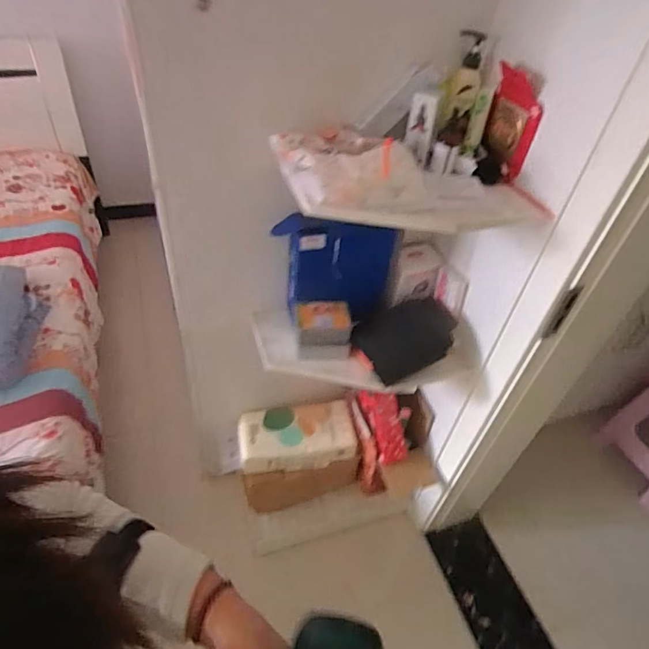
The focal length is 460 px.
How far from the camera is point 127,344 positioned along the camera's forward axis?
196.3cm

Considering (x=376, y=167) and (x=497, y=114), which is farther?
(x=497, y=114)

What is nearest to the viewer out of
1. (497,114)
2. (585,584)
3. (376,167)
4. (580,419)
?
(376,167)

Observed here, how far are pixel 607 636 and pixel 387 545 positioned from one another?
724 millimetres

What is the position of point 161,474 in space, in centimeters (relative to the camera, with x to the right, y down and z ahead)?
(-60.7, 55.5, 170.4)

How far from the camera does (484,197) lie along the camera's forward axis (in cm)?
80.8

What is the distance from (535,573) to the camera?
63.48 inches

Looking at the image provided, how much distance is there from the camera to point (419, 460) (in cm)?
132.5

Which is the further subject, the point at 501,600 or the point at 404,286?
the point at 501,600

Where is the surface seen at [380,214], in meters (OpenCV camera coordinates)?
(0.089, -0.177, 0.738)

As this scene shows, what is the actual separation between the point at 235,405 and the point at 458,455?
0.674 meters

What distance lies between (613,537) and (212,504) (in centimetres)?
141.0

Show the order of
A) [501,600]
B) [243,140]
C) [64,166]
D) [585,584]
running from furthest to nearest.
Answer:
1. [64,166]
2. [585,584]
3. [501,600]
4. [243,140]

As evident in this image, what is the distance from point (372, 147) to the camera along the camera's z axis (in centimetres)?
80.3

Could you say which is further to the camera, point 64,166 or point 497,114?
point 64,166

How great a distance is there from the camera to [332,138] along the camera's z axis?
33.10 inches

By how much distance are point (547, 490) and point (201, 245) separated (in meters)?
1.580

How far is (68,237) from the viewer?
1.891 meters

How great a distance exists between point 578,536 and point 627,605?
0.776 ft

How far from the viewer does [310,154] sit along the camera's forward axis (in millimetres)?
762

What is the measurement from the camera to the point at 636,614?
4.713 feet

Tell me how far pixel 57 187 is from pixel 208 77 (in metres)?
1.575

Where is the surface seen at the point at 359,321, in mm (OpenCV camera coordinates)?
(82, -7, 1079)
